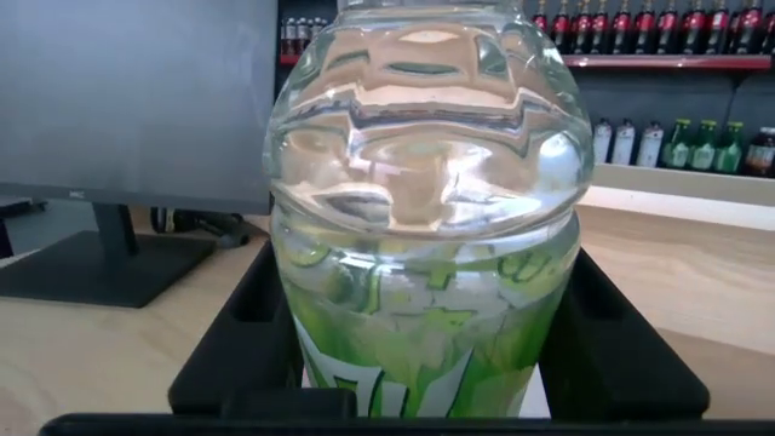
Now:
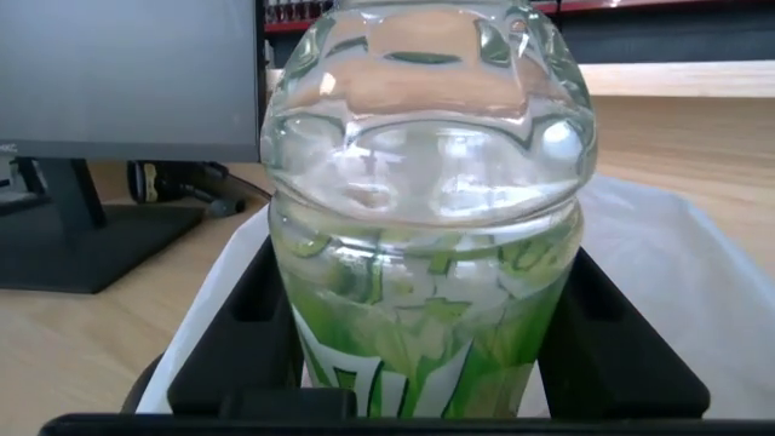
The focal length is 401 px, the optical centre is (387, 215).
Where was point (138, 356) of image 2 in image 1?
[178, 356]
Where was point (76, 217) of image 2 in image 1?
[116, 245]
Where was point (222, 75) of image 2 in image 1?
[245, 152]
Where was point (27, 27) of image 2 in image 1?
[101, 107]
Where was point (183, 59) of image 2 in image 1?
[217, 138]
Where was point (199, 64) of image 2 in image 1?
[228, 143]
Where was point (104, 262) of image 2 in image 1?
[143, 283]
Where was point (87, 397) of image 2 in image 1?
[150, 380]
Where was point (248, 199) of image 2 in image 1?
[253, 234]
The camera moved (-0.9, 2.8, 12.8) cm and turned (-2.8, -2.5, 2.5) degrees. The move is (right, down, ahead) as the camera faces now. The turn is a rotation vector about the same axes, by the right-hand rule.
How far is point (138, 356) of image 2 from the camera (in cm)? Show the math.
Match in image 1: (178, 356)
Lens distortion: small
With the camera's turn undone = (178, 356) rotated by (2.8, 2.5, -2.5) degrees = (209, 340)
Parallax in x = 209 − 138 = 71 px
Pixels from centre = 209 − 387 = -178 px
Depth = (focal length × move right − pixels from centre × move ahead) ÷ parallax = (401 × (-0.9) − (-178) × 12.8) ÷ 71 = (-360.9 − (-2278.4)) ÷ 71 = 1917.5 ÷ 71 = 27.0 cm
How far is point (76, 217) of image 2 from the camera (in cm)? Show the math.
Match in image 1: (116, 245)
Lens distortion: small
With the camera's turn undone = (116, 245) rotated by (2.8, 2.5, -2.5) degrees = (143, 236)
Parallax in x = 143 − 76 = 67 px
Pixels from centre = 143 − 387 = -244 px
Depth = (focal length × move right − pixels from centre × move ahead) ÷ parallax = (401 × (-0.9) − (-244) × 12.8) ÷ 67 = (-360.9 − (-3123.2)) ÷ 67 = 2762.3 ÷ 67 = 41.2 cm
